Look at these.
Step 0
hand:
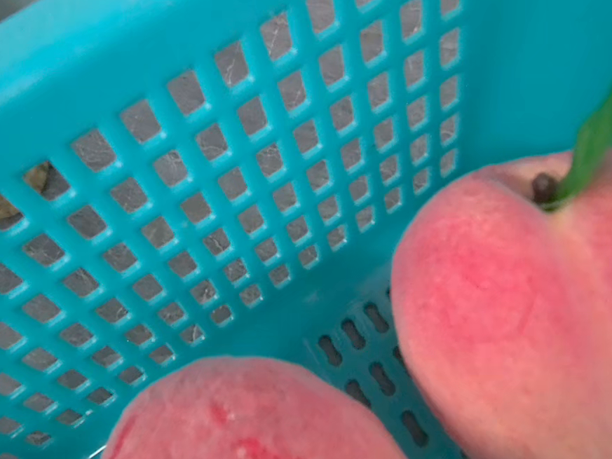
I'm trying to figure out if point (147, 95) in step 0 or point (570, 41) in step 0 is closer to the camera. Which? Point (147, 95) in step 0, by the look of it.
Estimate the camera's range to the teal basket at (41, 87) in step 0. Maybe 7.5 cm.
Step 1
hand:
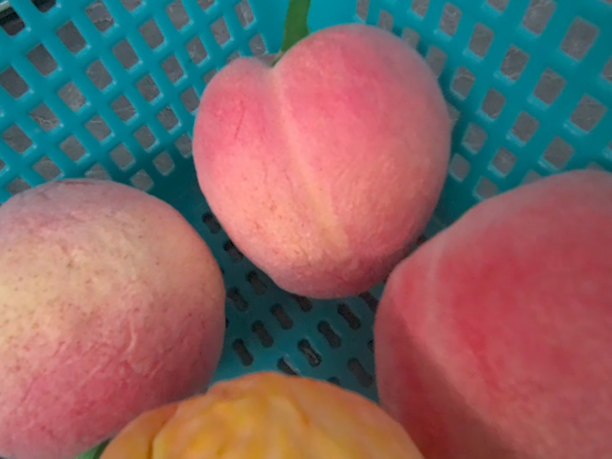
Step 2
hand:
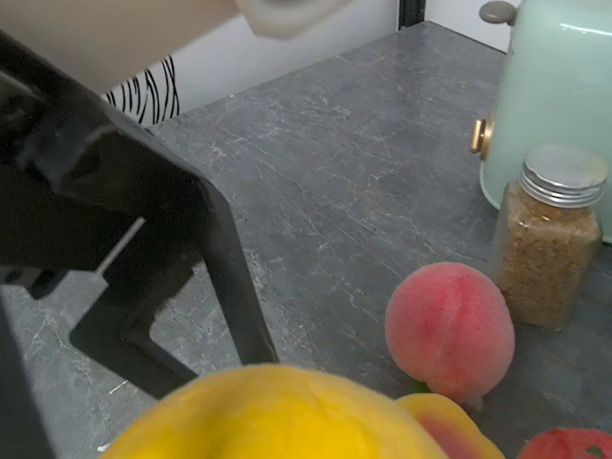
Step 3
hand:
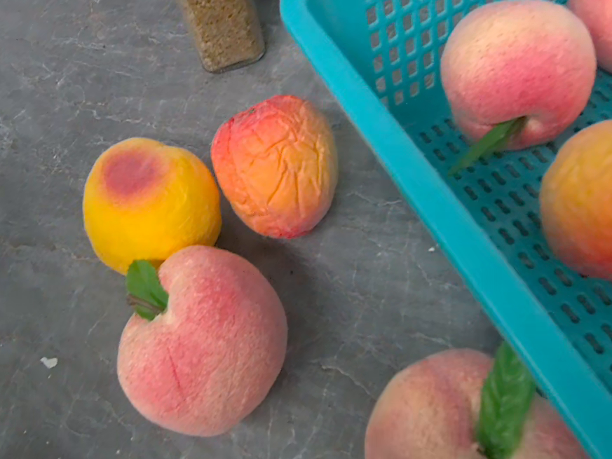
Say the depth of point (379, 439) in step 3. It's 17.7 cm away.
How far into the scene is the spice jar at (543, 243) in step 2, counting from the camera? It's about 29.0 cm away.
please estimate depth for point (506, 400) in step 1 That's 8.5 cm.
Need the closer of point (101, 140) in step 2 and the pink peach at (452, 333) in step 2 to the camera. Pretty sure it's point (101, 140) in step 2.
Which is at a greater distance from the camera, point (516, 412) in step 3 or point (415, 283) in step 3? Point (415, 283) in step 3 is farther.
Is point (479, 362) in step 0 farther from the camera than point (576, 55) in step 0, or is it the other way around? Point (576, 55) in step 0 is farther.
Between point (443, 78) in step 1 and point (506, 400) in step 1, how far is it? 9.2 cm or so.
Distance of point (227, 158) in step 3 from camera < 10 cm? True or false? False
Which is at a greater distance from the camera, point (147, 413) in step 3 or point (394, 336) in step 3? Point (394, 336) in step 3 is farther.
